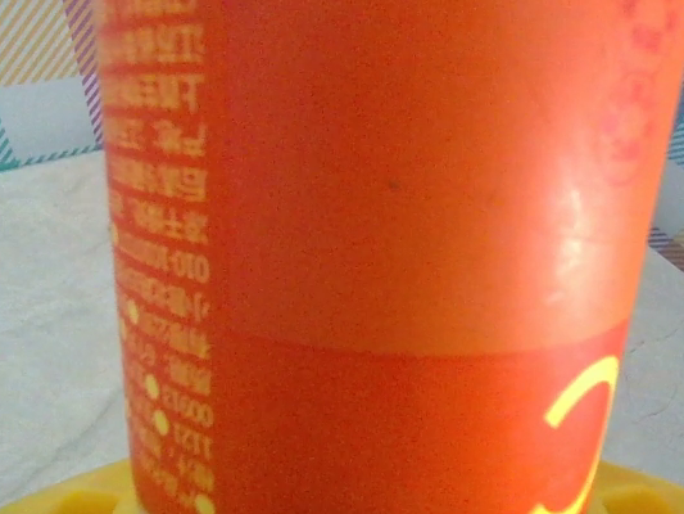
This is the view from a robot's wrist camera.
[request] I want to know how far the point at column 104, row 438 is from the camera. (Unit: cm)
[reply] 37.8 centimetres
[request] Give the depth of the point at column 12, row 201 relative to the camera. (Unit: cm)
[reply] 52.8 centimetres
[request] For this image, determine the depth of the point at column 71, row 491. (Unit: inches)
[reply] 2.7 inches
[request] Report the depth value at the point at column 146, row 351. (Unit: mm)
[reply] 61 millimetres
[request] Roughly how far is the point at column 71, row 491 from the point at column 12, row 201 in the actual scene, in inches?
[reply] 22.0 inches
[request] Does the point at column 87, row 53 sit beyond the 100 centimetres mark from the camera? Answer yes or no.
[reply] No
